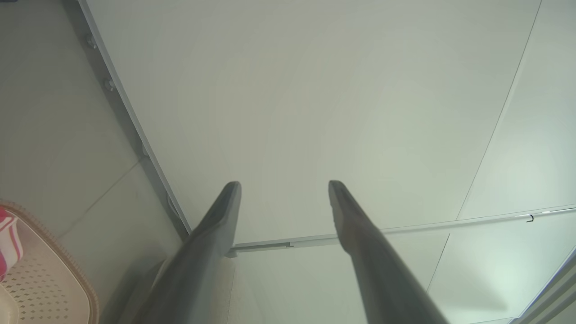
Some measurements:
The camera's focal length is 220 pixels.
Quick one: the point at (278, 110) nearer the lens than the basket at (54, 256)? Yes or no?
no
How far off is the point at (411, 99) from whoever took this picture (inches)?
The camera is 25.9 in from the point at (411, 99).
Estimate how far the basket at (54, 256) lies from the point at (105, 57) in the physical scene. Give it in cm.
It's about 52.1 cm.
